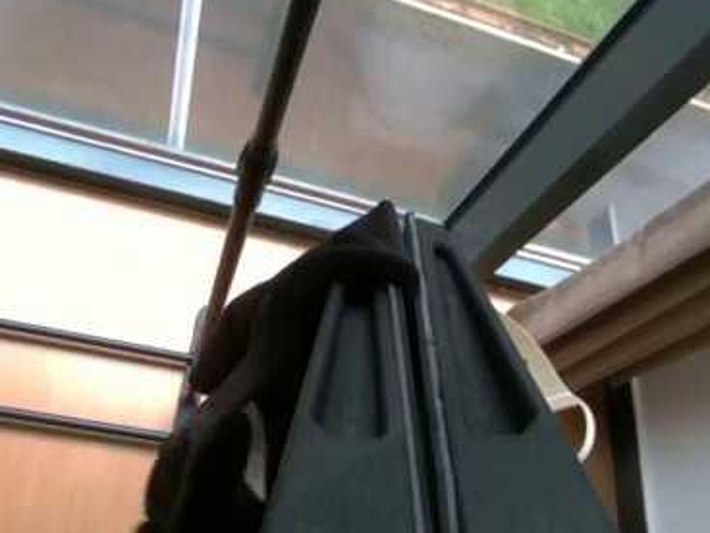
the spot at <429, 182> camera range: 57.6 inches.
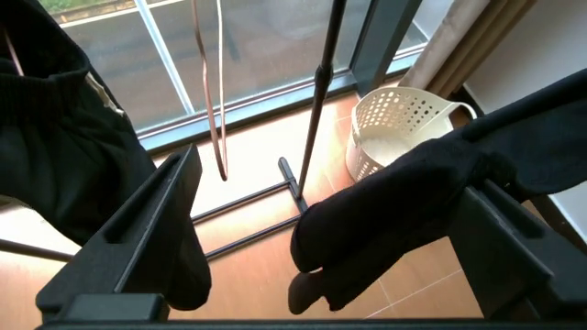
the spot at <271, 263> camera range: 47.7 inches.
